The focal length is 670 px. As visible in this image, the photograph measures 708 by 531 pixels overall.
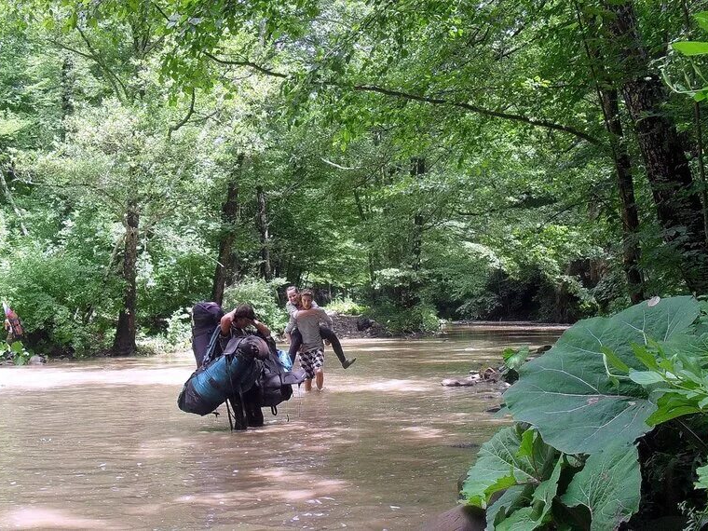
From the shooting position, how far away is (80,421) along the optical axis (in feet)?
24.9

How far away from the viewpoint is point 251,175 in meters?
23.4

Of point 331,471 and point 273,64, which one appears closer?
point 331,471

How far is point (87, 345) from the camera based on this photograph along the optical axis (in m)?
19.1

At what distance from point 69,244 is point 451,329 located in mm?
18372

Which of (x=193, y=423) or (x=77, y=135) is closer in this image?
(x=193, y=423)

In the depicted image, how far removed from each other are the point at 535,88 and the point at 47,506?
6.98 metres

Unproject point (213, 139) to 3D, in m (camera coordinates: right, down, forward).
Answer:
(-4.19, -3.77, 20.11)

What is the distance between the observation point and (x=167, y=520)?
3804 millimetres

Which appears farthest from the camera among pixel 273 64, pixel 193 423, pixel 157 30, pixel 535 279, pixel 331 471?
pixel 535 279

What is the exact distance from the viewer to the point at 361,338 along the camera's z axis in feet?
84.1

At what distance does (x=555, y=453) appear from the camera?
2.46 m

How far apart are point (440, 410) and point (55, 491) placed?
171 inches

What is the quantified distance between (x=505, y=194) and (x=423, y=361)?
31.7 feet

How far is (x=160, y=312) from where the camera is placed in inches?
933

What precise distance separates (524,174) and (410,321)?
890 cm

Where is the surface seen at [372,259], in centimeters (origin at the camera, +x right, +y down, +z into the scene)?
(79, -26, 2912)

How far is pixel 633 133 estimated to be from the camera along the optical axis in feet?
22.8

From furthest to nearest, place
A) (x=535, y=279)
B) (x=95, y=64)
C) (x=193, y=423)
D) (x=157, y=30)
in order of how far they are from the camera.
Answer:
(x=535, y=279), (x=95, y=64), (x=193, y=423), (x=157, y=30)

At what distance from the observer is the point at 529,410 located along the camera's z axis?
2298 millimetres

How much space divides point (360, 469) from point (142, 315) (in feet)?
62.7

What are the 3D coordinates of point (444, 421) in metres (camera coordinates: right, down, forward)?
(0.93, 1.60, 6.88)

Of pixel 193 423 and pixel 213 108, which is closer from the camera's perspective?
pixel 193 423
